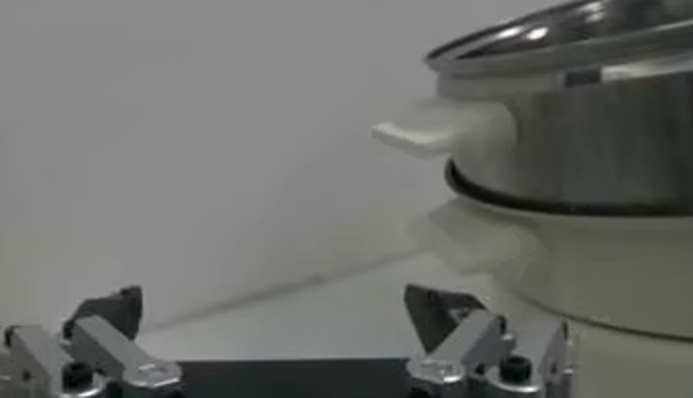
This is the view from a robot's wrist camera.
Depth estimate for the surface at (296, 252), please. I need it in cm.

Approximately 70.2 cm.

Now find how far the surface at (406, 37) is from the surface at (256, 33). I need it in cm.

I'd say 15.4 cm.

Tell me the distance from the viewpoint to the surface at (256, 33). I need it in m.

It's roughly 0.640 m from the lens.

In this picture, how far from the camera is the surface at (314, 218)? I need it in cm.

I'd estimate 69.9 cm.

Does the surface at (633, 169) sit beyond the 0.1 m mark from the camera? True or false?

true

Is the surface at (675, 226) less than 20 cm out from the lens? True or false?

false

